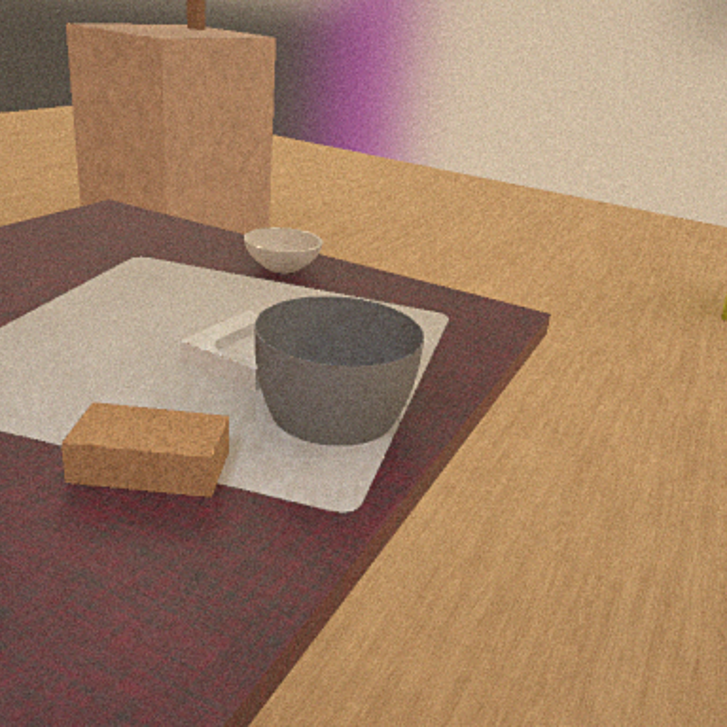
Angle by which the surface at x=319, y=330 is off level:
82 degrees
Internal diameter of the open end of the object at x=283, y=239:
8.9 centimetres
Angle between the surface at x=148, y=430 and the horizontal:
0 degrees
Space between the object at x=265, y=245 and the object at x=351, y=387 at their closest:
24.1 centimetres
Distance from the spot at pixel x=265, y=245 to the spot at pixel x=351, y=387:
45.8 centimetres
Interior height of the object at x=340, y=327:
7.3 centimetres
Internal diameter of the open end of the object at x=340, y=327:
13.3 centimetres
